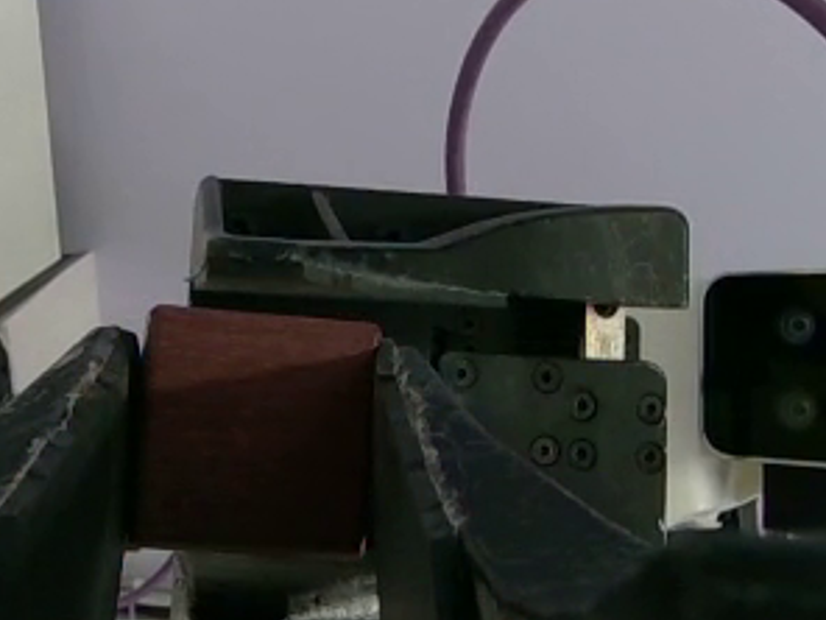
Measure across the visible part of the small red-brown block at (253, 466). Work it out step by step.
Physical size ≈ 3.0 cm
Endpoints: (247, 549), (265, 315)
Apparent size = √((265 - 247)² + (549 - 315)²) = 235 px
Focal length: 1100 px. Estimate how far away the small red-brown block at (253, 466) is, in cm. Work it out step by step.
Depth = focal length × physical size / apparent size = 1100 × 3.0 / 235 = 14.0 cm
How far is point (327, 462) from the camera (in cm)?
14.2
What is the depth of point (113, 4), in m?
0.82
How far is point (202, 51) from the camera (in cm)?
82.2
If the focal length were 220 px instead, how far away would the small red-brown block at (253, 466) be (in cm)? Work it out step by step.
Depth = focal length × physical size / apparent size = 220 × 3.0 / 235 = 2.8 cm
